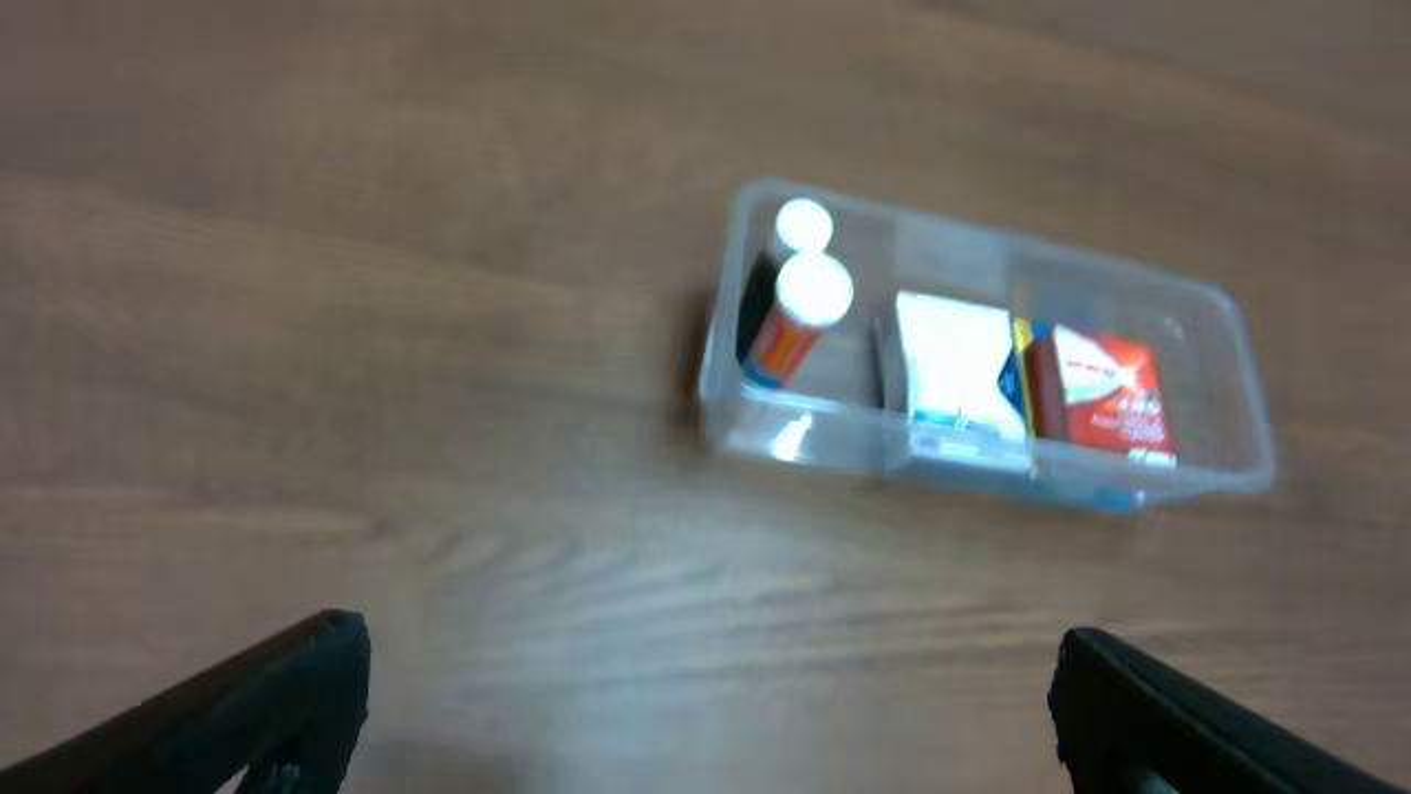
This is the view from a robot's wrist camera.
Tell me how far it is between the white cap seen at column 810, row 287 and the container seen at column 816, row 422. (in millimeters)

Looks like 78 millimeters.

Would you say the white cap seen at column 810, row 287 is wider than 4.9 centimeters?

No

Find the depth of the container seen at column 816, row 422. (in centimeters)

It's roughly 36.4 centimeters from the lens.

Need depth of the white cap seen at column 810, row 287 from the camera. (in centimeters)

The camera is 31.7 centimeters from the white cap seen at column 810, row 287.

